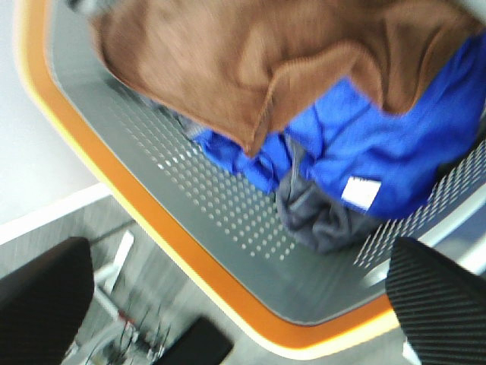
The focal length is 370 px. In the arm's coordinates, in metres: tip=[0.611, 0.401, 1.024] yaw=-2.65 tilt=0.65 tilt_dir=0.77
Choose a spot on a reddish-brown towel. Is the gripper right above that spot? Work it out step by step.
Reddish-brown towel: pixel (227, 68)
Going straight down, the gripper lands at: (412, 92)
Gap right in the picture ~ -0.144 m
Gap up in the picture ~ -0.002 m
Picture right, in the arm's axes = (cos(yaw), sin(yaw)) = (cos(-2.65), sin(-2.65)) = (-0.882, -0.472)
Picture up, in the arm's axes = (-sin(yaw), cos(yaw)) = (0.472, -0.882)
Move = gap right * picture right + gap up * picture up = -0.144 * (-0.882, -0.472) + (-0.002) * (0.472, -0.882) = (0.126, 0.070) m
Target = tip + move = (0.611, 0.401) + (0.126, 0.070) = (0.737, 0.471) m
Length of the move = sqrt(0.126**2 + 0.070**2) = 0.144 m
Lined up (within 0.02 m)? 0.144 >= 0.02, so no
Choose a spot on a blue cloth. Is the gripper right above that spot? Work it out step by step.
Blue cloth: pixel (380, 144)
Going straight down, the gripper lands at: (412, 92)
Gap right in the picture ~ -0.014 m
Gap up in the picture ~ -0.046 m
Picture right, in the arm's axes = (cos(yaw), sin(yaw)) = (cos(-2.65), sin(-2.65)) = (-0.882, -0.472)
Picture up, in the arm's axes = (-sin(yaw), cos(yaw)) = (0.472, -0.882)
Move = gap right * picture right + gap up * picture up = -0.014 * (-0.882, -0.472) + (-0.046) * (0.472, -0.882) = (-0.009, 0.047) m
Target = tip + move = (0.611, 0.401) + (-0.009, 0.047) = (0.602, 0.448) m
Length of the move = sqrt((-0.009)**2 + 0.047**2) = 0.048 m
Lined up (within 0.02 m)? 0.048 >= 0.02, so no
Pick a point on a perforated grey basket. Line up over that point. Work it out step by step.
Perforated grey basket: pixel (227, 220)
Going straight down, the gripper lands at: (412, 92)
Gap right in the picture ~ -0.116 m
Gap up in the picture ~ -0.133 m
Picture right, in the arm's axes = (cos(yaw), sin(yaw)) = (cos(-2.65), sin(-2.65)) = (-0.882, -0.472)
Picture up, in the arm's axes = (-sin(yaw), cos(yaw)) = (0.472, -0.882)
Move = gap right * picture right + gap up * picture up = -0.116 * (-0.882, -0.472) + (-0.133) * (0.472, -0.882) = (0.040, 0.172) m
Target = tip + move = (0.611, 0.401) + (0.040, 0.172) = (0.651, 0.573) m
Length of the move = sqrt(0.040**2 + 0.172**2) = 0.177 m
Lined up before the move (within 0.02 m)? 0.177 >= 0.02, so no
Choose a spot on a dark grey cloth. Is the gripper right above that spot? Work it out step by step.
Dark grey cloth: pixel (319, 220)
Going straight down, the gripper lands at: (412, 92)
Gap right in the picture ~ -0.047 m
Gap up in the picture ~ -0.129 m
Picture right, in the arm's axes = (cos(yaw), sin(yaw)) = (cos(-2.65), sin(-2.65)) = (-0.882, -0.472)
Picture up, in the arm's axes = (-sin(yaw), cos(yaw)) = (0.472, -0.882)
Move = gap right * picture right + gap up * picture up = -0.047 * (-0.882, -0.472) + (-0.129) * (0.472, -0.882) = (-0.019, 0.136) m
Target = tip + move = (0.611, 0.401) + (-0.019, 0.136) = (0.592, 0.537) m
Length of the move = sqrt((-0.019)**2 + 0.136**2) = 0.137 m
Lined up (within 0.02 m)? 0.137 >= 0.02, so no
